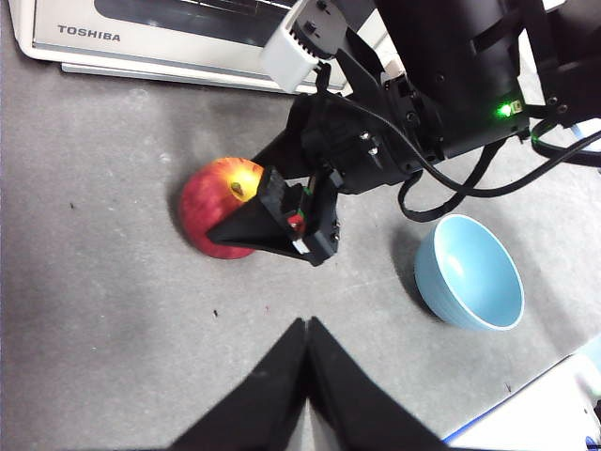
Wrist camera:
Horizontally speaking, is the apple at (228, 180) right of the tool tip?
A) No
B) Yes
A
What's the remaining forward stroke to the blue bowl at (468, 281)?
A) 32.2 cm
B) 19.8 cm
A
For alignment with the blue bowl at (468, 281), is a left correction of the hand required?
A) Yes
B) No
B
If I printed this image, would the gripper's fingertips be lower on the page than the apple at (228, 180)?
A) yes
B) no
A
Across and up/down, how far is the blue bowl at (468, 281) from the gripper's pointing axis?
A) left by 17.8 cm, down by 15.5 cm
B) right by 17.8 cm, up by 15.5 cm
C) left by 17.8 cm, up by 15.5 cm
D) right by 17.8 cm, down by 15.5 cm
D
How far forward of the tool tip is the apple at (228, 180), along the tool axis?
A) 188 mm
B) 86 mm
A
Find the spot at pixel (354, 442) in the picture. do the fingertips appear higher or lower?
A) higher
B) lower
A
